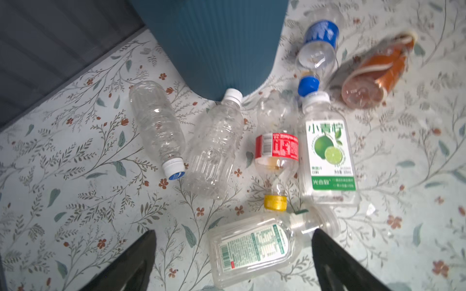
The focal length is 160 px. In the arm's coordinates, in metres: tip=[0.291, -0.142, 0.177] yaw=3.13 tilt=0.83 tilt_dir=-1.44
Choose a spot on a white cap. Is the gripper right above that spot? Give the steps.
White cap: pixel (173, 166)
Where the gripper would land: (244, 224)
Error right in the image ≈ -0.103 m
Error up in the image ≈ 0.073 m
Image right, in the arm's axes = (cos(yaw), sin(yaw)) = (cos(3.13), sin(3.13)) = (-1.000, 0.012)
Image up, in the arm's axes = (-sin(yaw), cos(yaw)) = (-0.012, -1.000)
Move = error right × image right + error up × image up = -0.103 × (-1.000, 0.012) + 0.073 × (-0.012, -1.000) = (0.102, -0.074) m
Goal = tip + move = (0.291, -0.142) + (0.102, -0.074) = (0.393, -0.216) m
Distance to move = √(0.102² + (-0.074)²) = 0.126 m
Lined up (within 0.02 m)? 0.126 ≥ 0.02, so no
